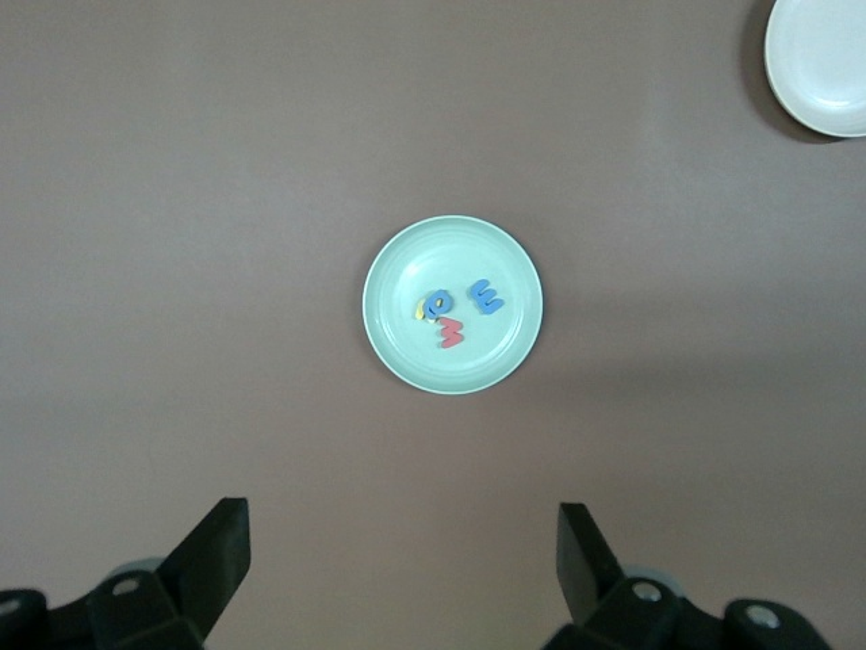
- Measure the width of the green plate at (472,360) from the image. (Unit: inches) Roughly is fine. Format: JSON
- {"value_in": 8}
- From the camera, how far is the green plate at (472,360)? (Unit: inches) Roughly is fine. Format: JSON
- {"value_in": 24}
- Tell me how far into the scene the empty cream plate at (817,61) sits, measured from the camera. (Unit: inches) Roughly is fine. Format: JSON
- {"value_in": 22}
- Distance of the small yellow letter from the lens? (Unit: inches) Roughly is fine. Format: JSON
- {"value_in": 24}
